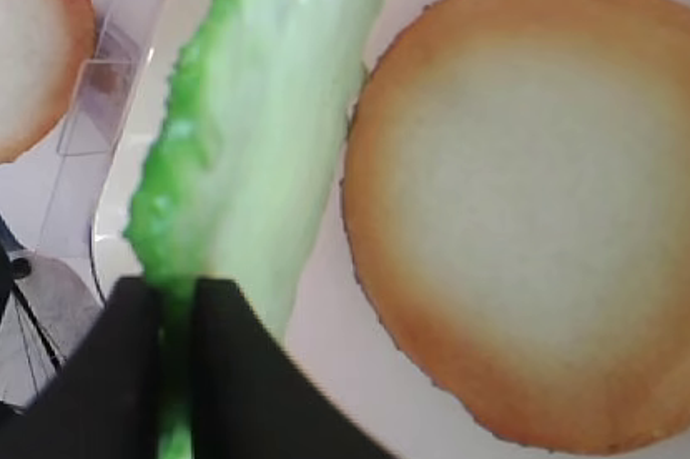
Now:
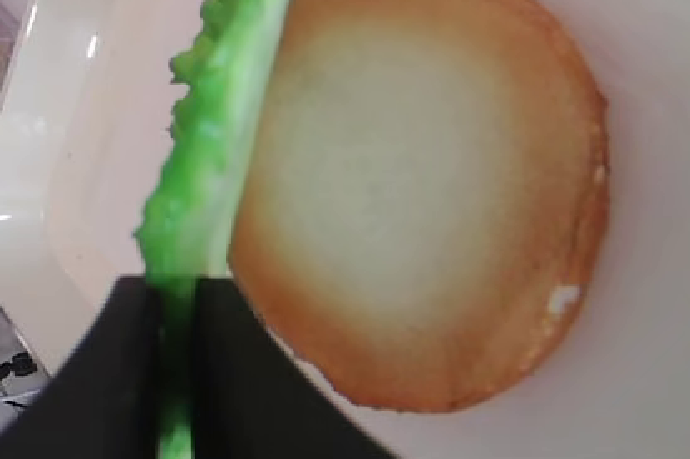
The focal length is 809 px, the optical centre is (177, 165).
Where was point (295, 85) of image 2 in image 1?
[436, 109]
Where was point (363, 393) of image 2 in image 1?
[509, 428]
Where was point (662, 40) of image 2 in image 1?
out of view
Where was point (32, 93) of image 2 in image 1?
[152, 115]
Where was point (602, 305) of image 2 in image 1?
out of view
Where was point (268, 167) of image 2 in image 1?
[405, 192]
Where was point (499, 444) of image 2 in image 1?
out of view
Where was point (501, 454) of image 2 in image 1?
out of view
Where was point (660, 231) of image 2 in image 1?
out of view
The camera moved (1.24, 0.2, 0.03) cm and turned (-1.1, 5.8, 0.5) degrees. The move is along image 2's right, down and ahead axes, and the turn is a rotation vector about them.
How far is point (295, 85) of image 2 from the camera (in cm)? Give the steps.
Same point in image 1: (436, 109)
Lens distortion: small
Corrected for the turn = (436, 109) rotated by (1.1, -5.8, -0.5) degrees = (348, 93)
Parallax in x = 348 − 295 = 53 px
Pixels from centre = 348 − 177 = 171 px
Depth = (focal length × move right − pixels from centre × move ahead) / parallax = (809 × 1.24 − 171 × 0.03) / 53 = (1003.16 − 5.13) / 53 = 998.03 / 53 = 18.8 cm
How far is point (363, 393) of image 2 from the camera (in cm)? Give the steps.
Same point in image 1: (509, 428)
Lens distortion: small
Corrected for the turn = (509, 428) rotated by (1.1, -5.8, -0.5) degrees = (417, 400)
Parallax in x = 417 − 363 = 54 px
Pixels from centre = 417 − 177 = 240 px
Depth = (focal length × move right − pixels from centre × move ahead) / parallax = (809 × 1.24 − 240 × 0.03) / 54 = (1003.16 − 7.2) / 54 = 995.96 / 54 = 18.4 cm
